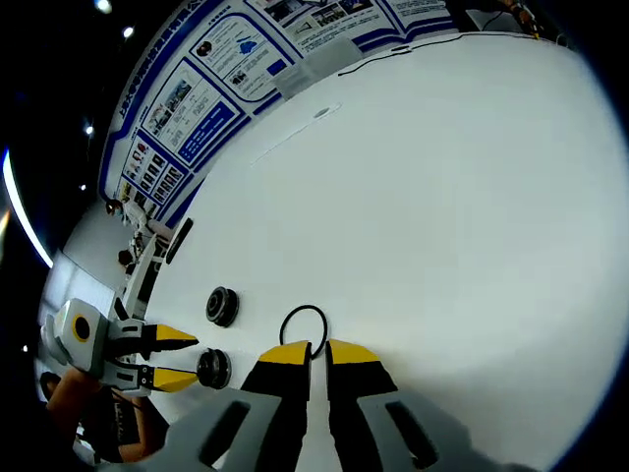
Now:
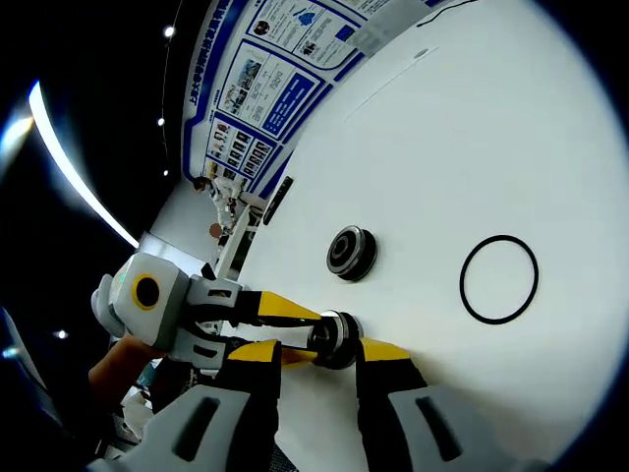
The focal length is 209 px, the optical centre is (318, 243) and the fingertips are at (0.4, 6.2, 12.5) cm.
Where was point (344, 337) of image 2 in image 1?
[216, 366]
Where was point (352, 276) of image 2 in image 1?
[221, 324]
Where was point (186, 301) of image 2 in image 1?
[107, 337]
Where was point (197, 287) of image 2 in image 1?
[113, 326]
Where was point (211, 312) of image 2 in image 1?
[126, 345]
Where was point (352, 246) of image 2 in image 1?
[220, 302]
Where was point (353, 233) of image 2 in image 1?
[221, 292]
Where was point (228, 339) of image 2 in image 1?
[139, 366]
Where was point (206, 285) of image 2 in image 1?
[120, 324]
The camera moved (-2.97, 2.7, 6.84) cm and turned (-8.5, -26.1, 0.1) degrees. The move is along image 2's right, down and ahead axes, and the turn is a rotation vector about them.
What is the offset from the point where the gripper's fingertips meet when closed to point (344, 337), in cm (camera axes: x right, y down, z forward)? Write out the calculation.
Same point in image 1: (216, 366)
Lens distortion: too large to triangulate
Depth: about 12.0 cm
Right of the camera: about 1.6 cm
Down from the camera: about 5.8 cm
From the fingertips = (right, down, depth) - fingertips = (1.6, 5.8, 12.0) - (0.4, 6.2, 12.5) = (1.2, -0.4, -0.5) cm
Between the fingers? yes
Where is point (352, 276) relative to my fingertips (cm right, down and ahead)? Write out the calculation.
Same point in image 1: (221, 324)
Lens distortion: too large to triangulate
Depth: about 15.7 cm
Right of the camera = (x - centre x) * depth / focal length = (352 - 318) * 15.7 / 209 = 2.6 cm
Down from the camera = (y - centre y) * depth / focal length = (276 - 243) * 15.7 / 209 = 2.5 cm
From the fingertips = (right, down, depth) - fingertips = (2.6, 2.5, 15.7) - (0.4, 6.2, 12.5) = (2.2, -3.7, 3.2) cm
Between the fingers? no
